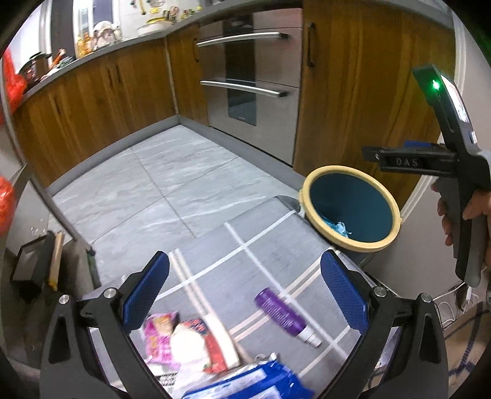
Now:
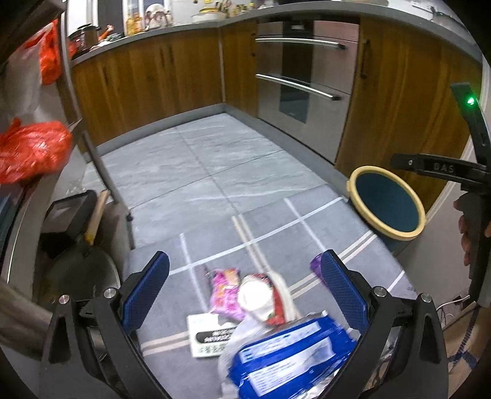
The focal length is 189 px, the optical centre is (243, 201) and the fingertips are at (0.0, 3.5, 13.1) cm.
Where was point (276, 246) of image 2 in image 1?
[217, 282]
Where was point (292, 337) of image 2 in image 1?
[233, 386]
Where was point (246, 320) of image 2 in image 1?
[183, 370]
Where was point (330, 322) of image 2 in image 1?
[279, 368]
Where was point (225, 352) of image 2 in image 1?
[173, 396]
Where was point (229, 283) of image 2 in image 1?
[159, 334]
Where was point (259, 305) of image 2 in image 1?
[189, 358]
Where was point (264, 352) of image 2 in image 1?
out of view
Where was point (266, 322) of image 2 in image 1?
[204, 372]
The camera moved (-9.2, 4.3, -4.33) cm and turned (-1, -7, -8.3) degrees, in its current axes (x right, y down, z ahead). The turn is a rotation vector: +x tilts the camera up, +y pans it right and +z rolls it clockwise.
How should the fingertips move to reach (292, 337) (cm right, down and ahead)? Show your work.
Match in image 1: (233, 386)
Lens distortion: too large to triangulate
Depth ≈ 19.5 cm
Right of the camera ≈ 6.5 cm
Down from the camera ≈ 17.9 cm
Offset = (right, down, depth) − fingertips = (6.5, 17.9, 19.5) − (0.0, 3.5, 13.1) = (6.5, 14.4, 6.4) cm
Is that point where the fingertips would close? no
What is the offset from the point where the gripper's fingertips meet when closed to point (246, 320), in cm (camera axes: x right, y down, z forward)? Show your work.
Match in image 1: (183, 370)
Lens distortion: too large to triangulate
Depth ≈ 22.2 cm
Right of the camera ≈ 0.5 cm
Down from the camera ≈ 16.4 cm
Offset = (right, down, depth) − fingertips = (0.5, 16.4, 22.2) − (0.0, 3.5, 13.1) = (0.5, 12.9, 9.1) cm
Is that point where the fingertips would close? no
